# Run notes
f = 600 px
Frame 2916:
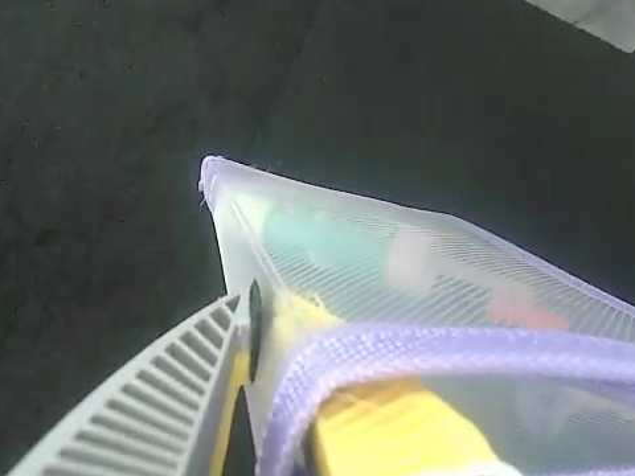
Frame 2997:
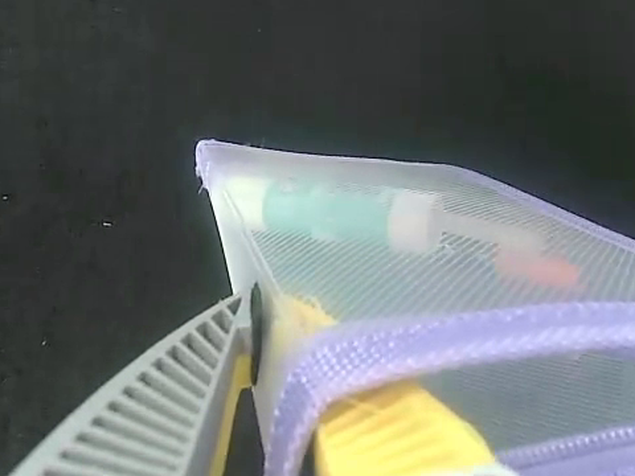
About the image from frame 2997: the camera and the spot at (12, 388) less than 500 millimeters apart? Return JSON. {"estimate": true}
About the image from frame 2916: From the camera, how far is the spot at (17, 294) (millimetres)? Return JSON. {"estimate_mm": 269}
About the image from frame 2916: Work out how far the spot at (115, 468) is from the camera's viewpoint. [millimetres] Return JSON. {"estimate_mm": 85}
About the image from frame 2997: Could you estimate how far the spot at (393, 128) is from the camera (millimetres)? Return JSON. {"estimate_mm": 301}
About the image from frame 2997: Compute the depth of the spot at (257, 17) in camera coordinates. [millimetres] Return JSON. {"estimate_mm": 293}
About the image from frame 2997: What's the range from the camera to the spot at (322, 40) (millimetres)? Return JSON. {"estimate_mm": 297}
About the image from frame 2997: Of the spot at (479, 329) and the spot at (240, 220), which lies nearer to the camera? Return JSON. {"estimate": "spot at (479, 329)"}
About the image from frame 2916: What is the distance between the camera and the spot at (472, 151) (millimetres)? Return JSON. {"estimate_mm": 316}
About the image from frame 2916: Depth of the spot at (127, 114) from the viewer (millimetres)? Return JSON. {"estimate_mm": 289}
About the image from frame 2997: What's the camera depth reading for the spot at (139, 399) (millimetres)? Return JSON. {"estimate_mm": 98}
